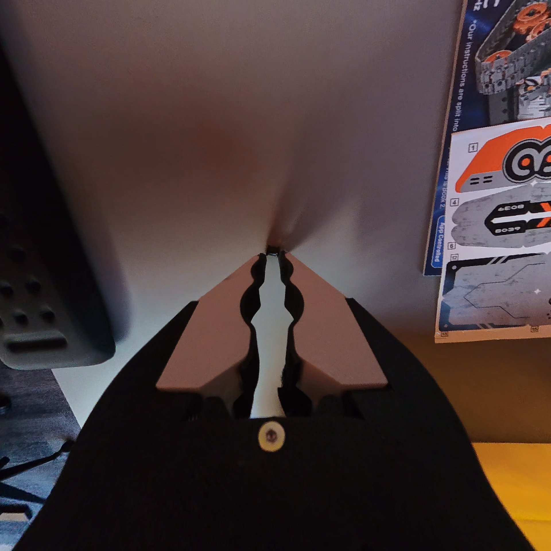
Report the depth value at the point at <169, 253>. 164 mm
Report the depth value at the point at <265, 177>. 144 mm
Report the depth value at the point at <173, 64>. 131 mm
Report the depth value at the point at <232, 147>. 141 mm
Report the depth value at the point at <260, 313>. 171 mm
